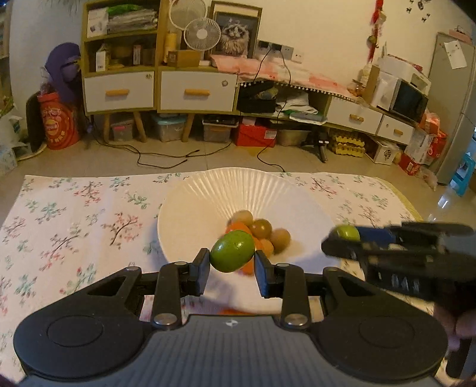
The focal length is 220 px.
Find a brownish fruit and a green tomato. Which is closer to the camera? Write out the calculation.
Brownish fruit: at (261, 229), depth ≈ 25.7 cm
Green tomato: at (233, 249), depth ≈ 14.4 cm
Depths: 14.4 < 25.7
Closer: green tomato
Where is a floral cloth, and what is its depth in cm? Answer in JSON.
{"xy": [68, 233], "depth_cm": 23.5}
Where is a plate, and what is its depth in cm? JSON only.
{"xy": [197, 208], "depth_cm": 27.1}
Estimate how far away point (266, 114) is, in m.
1.083
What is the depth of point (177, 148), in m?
1.088
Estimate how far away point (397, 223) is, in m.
0.341
